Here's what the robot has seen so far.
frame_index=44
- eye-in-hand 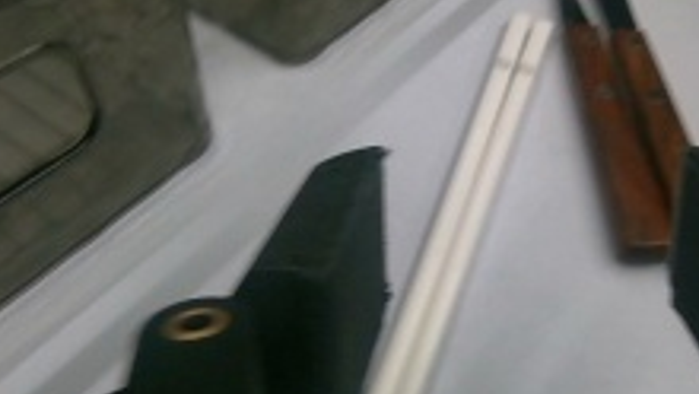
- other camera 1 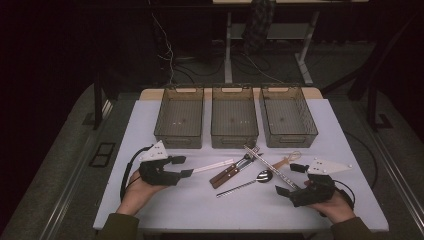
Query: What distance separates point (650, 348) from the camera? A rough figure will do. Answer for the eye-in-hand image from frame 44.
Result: Approx. 7 inches.
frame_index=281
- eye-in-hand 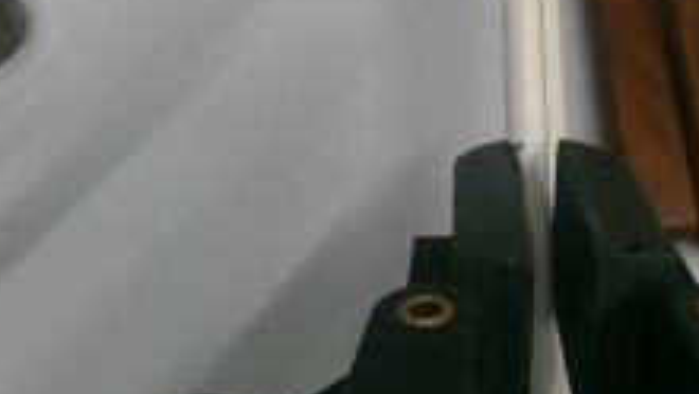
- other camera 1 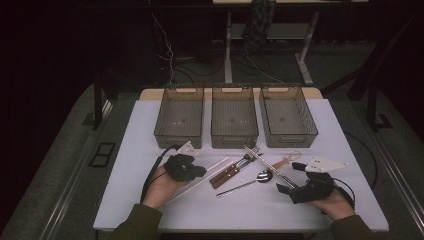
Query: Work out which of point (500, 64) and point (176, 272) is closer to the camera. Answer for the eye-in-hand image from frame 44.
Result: Point (176, 272).
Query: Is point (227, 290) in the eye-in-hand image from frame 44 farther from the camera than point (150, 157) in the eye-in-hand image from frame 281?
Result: Yes.
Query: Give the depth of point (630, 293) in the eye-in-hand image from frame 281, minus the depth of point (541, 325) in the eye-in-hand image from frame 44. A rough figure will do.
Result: -4 inches.
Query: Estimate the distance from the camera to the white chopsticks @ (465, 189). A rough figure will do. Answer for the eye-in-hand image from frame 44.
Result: Approx. 8 inches.
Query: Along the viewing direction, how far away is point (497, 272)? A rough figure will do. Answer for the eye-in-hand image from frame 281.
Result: Approx. 3 inches.
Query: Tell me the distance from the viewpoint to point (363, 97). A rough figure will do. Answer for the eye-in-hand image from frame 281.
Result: Approx. 6 inches.
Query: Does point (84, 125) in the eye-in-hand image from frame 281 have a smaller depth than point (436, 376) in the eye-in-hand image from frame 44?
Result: Yes.
